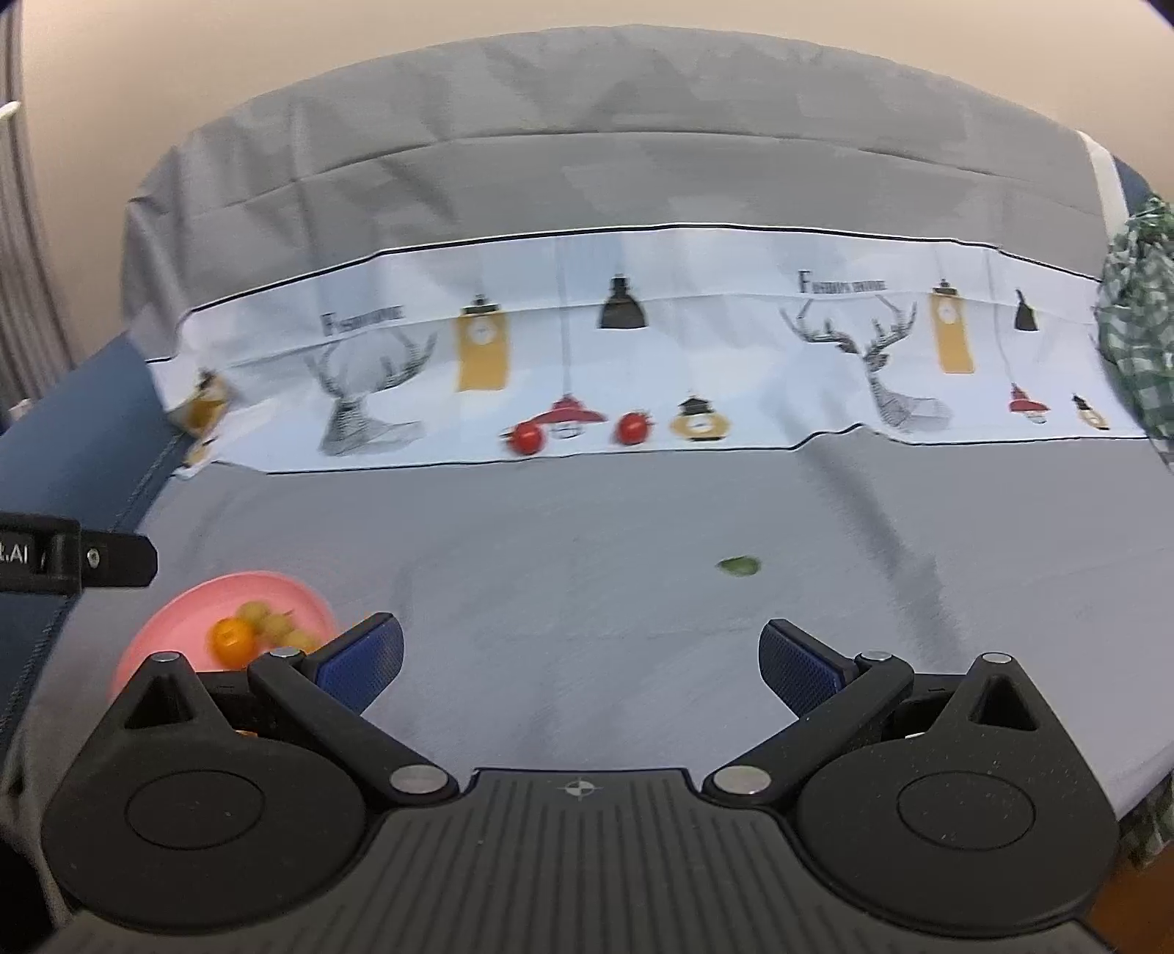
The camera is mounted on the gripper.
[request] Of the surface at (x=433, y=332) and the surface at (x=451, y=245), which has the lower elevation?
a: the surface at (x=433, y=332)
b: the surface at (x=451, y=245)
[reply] a
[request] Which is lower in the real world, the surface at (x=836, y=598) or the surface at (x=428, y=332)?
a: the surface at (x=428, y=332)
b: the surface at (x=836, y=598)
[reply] b
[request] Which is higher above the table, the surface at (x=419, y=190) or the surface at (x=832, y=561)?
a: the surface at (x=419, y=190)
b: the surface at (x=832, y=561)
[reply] a
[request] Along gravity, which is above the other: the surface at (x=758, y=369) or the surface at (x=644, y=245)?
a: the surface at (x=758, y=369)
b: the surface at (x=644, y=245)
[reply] b
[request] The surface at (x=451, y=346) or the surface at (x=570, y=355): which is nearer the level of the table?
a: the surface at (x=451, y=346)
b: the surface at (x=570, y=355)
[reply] b
